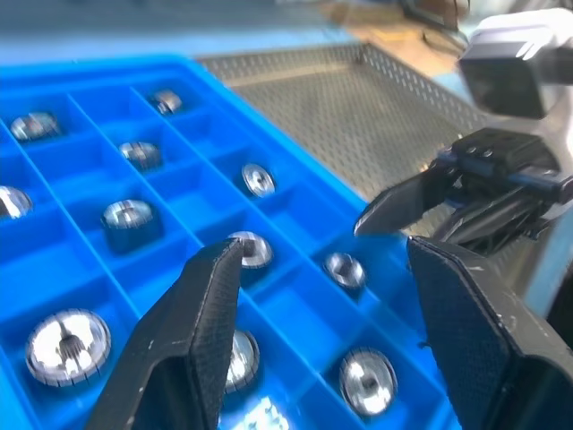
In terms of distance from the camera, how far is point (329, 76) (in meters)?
0.571

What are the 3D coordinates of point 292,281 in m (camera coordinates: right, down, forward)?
(0.004, 0.043, 0.244)

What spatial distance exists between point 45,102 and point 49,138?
0.108ft

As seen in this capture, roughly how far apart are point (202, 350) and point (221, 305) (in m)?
0.015

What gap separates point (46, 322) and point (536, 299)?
375 mm

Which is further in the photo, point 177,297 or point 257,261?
point 257,261

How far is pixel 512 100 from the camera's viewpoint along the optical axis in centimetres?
18.2

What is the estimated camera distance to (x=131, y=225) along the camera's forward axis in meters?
0.221

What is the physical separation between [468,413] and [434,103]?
615 millimetres

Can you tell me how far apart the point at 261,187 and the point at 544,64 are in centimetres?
19.4

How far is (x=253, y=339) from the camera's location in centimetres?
19.1

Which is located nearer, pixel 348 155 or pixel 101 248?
pixel 101 248

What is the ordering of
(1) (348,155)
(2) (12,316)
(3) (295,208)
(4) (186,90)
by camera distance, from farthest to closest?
1. (1) (348,155)
2. (4) (186,90)
3. (3) (295,208)
4. (2) (12,316)

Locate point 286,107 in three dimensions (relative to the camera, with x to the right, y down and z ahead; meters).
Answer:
(0.000, -0.146, 0.459)

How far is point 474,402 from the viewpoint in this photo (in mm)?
69

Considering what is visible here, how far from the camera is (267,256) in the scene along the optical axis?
0.240m

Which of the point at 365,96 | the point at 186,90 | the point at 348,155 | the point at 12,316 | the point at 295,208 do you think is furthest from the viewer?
the point at 365,96

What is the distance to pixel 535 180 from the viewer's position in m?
0.172

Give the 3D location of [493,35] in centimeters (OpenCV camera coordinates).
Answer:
(10.7, -9.5, 17.9)

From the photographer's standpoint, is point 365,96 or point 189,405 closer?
point 189,405

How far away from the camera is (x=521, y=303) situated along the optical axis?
0.067m

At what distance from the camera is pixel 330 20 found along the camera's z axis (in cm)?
78.7

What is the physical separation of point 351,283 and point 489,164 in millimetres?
114
